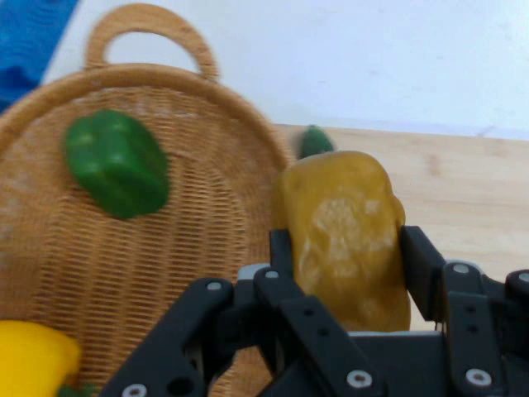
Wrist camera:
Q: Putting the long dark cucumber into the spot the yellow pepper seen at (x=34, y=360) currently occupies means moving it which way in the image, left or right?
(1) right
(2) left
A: (2) left
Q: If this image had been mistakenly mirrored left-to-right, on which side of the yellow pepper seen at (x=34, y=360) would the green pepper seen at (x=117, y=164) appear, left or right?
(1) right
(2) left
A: (2) left
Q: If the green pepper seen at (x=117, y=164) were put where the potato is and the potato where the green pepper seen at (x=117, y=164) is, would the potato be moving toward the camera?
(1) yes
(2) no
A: (2) no
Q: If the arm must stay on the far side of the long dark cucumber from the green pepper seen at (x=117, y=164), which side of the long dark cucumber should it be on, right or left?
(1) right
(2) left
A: (1) right
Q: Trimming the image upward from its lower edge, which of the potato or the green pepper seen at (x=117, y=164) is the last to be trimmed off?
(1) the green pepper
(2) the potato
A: (1) the green pepper
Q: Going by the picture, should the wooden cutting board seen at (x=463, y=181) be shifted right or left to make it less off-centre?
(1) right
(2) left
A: (2) left
